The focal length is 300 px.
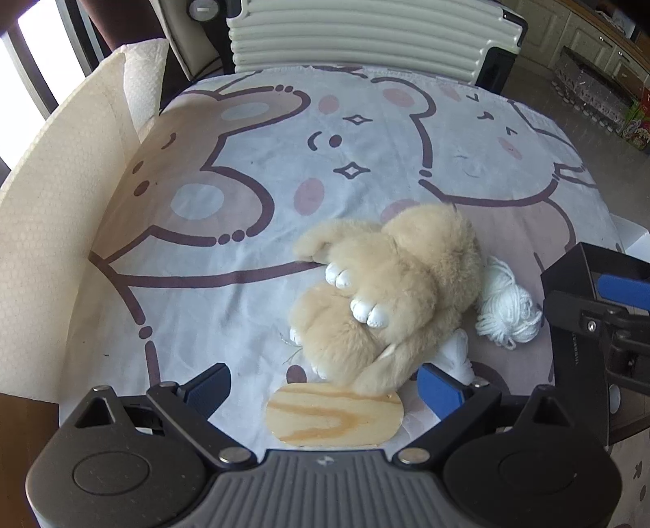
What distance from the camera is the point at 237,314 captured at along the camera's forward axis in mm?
241

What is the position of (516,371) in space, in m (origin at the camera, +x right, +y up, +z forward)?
(0.169, -0.066, 0.222)

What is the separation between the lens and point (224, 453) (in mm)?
60

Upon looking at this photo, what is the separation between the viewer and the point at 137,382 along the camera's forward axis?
220 millimetres

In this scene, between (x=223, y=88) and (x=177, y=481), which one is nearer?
(x=177, y=481)

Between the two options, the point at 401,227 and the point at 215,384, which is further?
the point at 401,227

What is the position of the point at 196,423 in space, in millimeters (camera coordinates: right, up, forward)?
(-35, -35, 72)

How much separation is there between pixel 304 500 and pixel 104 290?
1.020ft

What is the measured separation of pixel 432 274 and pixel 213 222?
0.209 metres

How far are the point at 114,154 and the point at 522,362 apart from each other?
509mm

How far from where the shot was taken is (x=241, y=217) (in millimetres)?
278

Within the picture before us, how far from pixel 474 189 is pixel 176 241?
0.323 m

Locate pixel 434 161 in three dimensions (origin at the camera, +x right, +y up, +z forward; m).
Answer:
(0.129, 0.157, 0.311)

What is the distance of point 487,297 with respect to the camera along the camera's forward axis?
0.700 feet

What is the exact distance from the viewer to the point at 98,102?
215 mm

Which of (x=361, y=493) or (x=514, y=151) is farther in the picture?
(x=514, y=151)

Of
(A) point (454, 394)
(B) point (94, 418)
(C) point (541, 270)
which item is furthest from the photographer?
(C) point (541, 270)

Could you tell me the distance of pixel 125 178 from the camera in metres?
0.318

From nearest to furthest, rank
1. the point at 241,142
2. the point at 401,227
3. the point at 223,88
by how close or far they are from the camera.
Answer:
the point at 401,227 → the point at 241,142 → the point at 223,88

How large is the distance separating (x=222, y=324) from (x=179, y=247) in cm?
9.6

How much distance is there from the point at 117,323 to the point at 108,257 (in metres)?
0.084

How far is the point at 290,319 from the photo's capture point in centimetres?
21.5

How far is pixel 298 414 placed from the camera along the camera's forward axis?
19.2 centimetres
